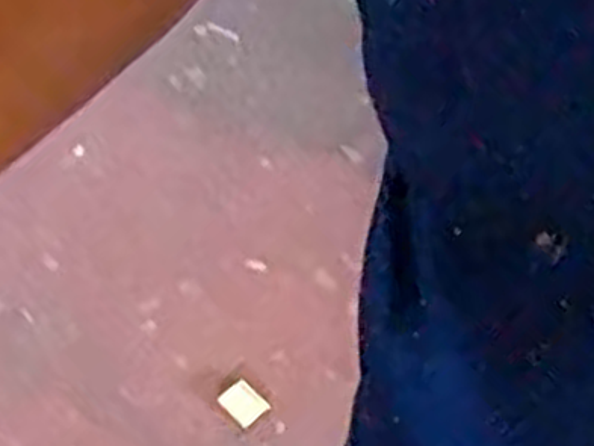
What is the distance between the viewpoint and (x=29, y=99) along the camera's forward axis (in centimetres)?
46.7

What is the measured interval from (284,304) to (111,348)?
31.3cm

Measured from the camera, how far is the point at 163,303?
182.6cm

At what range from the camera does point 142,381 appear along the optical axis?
1.680 meters

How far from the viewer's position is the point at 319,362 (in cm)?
166.8

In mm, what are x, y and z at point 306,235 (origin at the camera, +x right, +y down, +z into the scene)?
(15, 20, 1841)

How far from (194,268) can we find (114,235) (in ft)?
0.485

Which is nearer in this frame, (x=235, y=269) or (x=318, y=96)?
(x=235, y=269)

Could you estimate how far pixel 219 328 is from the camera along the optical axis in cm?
173.3

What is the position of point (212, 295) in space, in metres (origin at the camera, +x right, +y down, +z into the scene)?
(-0.135, 0.116, 1.775)

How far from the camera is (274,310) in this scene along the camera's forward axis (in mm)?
1760

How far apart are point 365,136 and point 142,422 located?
27.15 inches

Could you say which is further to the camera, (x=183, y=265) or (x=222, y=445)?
(x=183, y=265)

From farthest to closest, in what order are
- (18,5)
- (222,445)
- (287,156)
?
(287,156)
(222,445)
(18,5)

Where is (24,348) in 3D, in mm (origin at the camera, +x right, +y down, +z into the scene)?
(-434, 200, 1784)

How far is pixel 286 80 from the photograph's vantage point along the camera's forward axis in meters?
2.063

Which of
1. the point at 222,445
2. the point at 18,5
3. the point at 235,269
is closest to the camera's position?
the point at 18,5

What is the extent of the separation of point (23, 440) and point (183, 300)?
0.329m

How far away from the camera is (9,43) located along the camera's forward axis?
45.8 cm

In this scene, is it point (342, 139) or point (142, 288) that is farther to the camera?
point (342, 139)

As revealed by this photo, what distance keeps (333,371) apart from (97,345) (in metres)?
0.427

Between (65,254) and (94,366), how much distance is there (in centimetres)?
19.2

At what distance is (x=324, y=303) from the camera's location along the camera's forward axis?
1.737m
